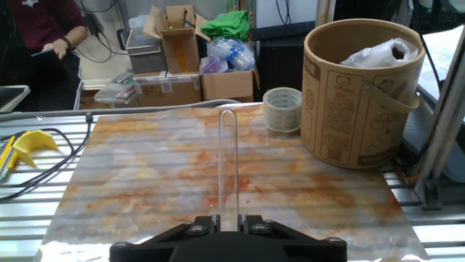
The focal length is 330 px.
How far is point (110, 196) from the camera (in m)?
0.619
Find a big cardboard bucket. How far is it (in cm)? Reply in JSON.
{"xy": [360, 100], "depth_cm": 53.5}
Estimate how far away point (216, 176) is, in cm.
64.3
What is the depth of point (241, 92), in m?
2.010
